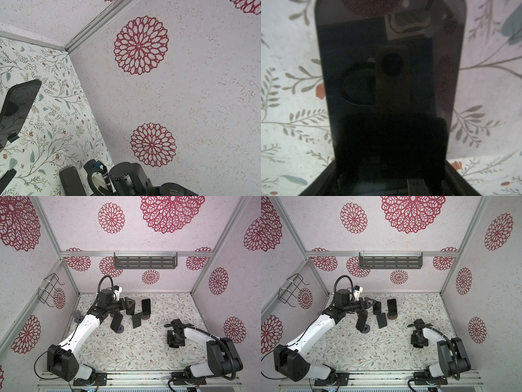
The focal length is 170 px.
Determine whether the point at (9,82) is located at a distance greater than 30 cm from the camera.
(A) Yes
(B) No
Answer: A
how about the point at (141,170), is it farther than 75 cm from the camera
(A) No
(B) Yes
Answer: A
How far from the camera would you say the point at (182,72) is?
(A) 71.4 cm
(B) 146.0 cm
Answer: A
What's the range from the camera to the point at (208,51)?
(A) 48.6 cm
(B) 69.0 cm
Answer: B
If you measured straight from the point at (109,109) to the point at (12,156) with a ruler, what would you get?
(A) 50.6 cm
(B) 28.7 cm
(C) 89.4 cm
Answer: A
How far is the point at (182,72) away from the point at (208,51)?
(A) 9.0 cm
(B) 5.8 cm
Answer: A
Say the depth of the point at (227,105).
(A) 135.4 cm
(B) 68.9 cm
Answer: B
